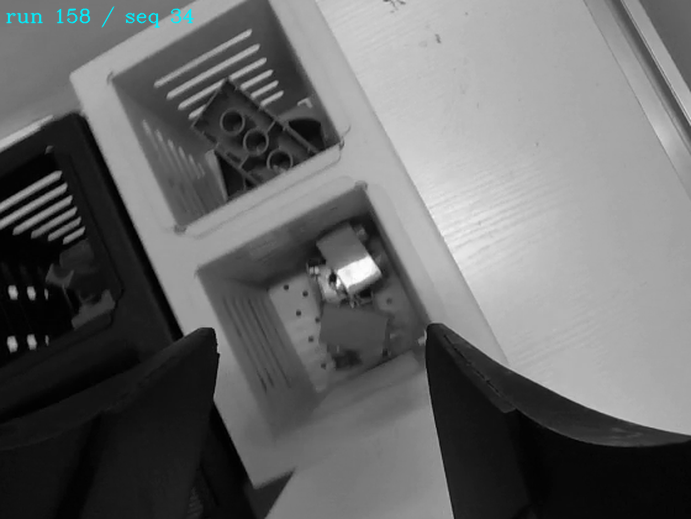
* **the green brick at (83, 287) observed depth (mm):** 287
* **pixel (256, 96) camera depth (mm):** 273
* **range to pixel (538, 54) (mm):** 317
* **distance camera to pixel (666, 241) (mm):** 298
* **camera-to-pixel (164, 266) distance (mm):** 193
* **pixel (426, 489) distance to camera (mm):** 298
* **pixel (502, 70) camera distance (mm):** 319
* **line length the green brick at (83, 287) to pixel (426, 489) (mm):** 243
